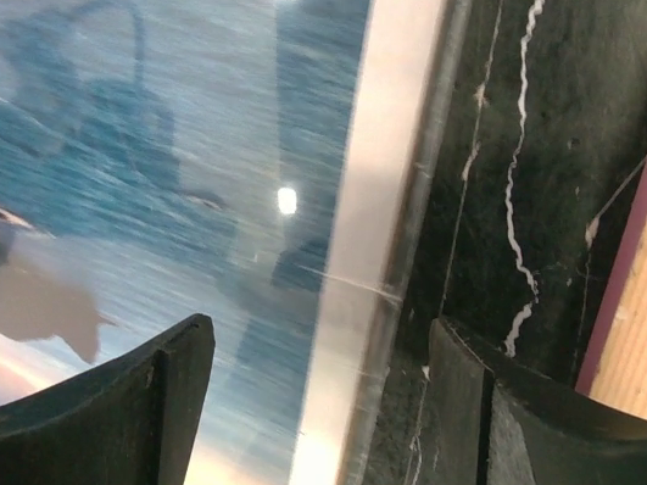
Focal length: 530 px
Query: How far away from the viewer does the spot at pixel (474, 31) sit?
Result: 11.9 cm
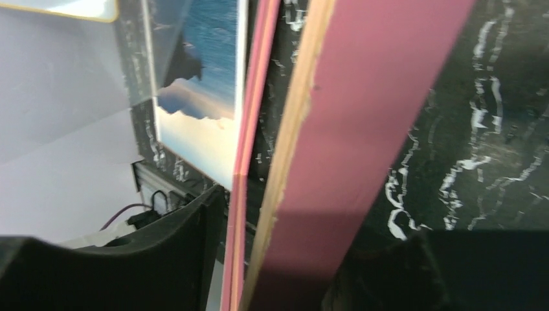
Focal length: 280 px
Query: How far away from the viewer does the spot at pixel (144, 47) sit?
Result: 59.1 cm
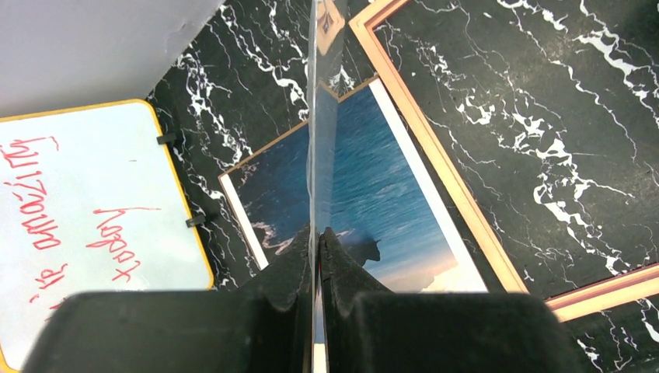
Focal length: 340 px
Query: How far away from the viewer does the spot at pixel (508, 260) sit?
Result: 39.9 cm
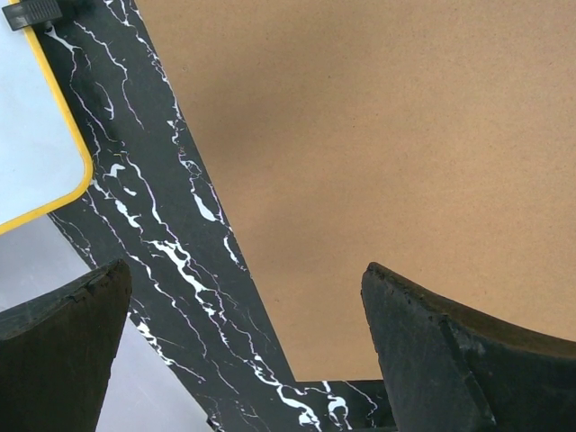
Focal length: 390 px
Query: How far away from the viewer does the spot at pixel (152, 401) sit?
Result: 43.9 cm
